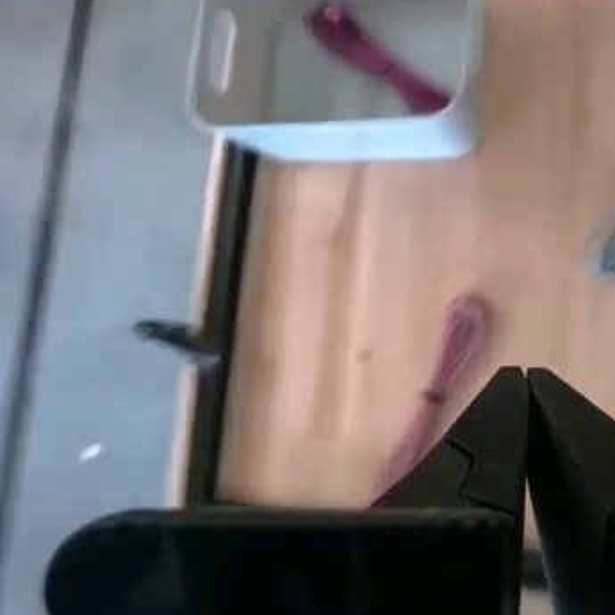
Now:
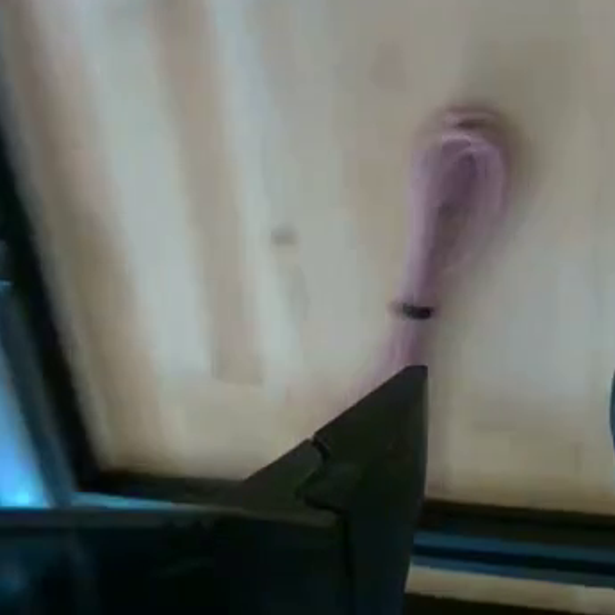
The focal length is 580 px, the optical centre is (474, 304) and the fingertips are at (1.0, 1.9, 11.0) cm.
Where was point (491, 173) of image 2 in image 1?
[477, 325]
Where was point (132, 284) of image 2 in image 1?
[276, 380]
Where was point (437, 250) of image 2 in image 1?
[448, 363]
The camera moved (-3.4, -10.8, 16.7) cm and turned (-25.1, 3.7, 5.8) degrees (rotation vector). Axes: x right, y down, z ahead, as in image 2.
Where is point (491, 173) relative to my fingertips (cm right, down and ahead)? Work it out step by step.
Match in image 1: (477, 325)
Lens distortion: small
Corrected for the turn = (477, 325) rotated by (25.1, -3.7, -5.8) degrees = (426, 59)
Parallax in y = 59 - 173 = -114 px
Pixels from centre = 59 - 304 = -245 px
Depth = (focal length * move down - pixels from centre * move ahead) / parallax = (580 * (-10.8) - (-245) * 16.7) / (-114) = (-6264 - (-4091.5)) / (-114) = -2172.5 / (-114) = 19.1 cm
Right of the camera = (x - centre x) * depth / focal length = (491 - 474) * 19.1 / 580 = 0.6 cm
Down from the camera = (y - centre y) * depth / focal length = (173 - 304) * 19.1 / 580 = -4.3 cm
Offset = (right, down, depth) - fingertips = (0.6, -4.3, 19.1) - (1.0, 1.9, 11.0) = (-0.4, -6.2, 8.1) cm
Between the fingers? no
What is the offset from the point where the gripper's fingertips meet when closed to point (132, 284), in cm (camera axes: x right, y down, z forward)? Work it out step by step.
Match in image 1: (276, 380)
Lens distortion: small
Corrected for the turn = (276, 380) rotated by (25.1, -3.7, -5.8) degrees = (221, 142)
Parallax in y = 142 - 284 = -142 px
Pixels from centre = 142 - 304 = -162 px
Depth = (focal length * move down - pixels from centre * move ahead) / parallax = (580 * (-10.8) - (-162) * 16.7) / (-142) = (-6264 - (-2705.4)) / (-142) = -3558.6 / (-142) = 25.1 cm
Right of the camera ~ -15.0 cm
Down from the camera ~ -0.9 cm
Offset = (right, down, depth) - fingertips = (-15.0, -0.9, 25.1) - (1.0, 1.9, 11.0) = (-16.0, -2.8, 14.1) cm
Between the fingers? no
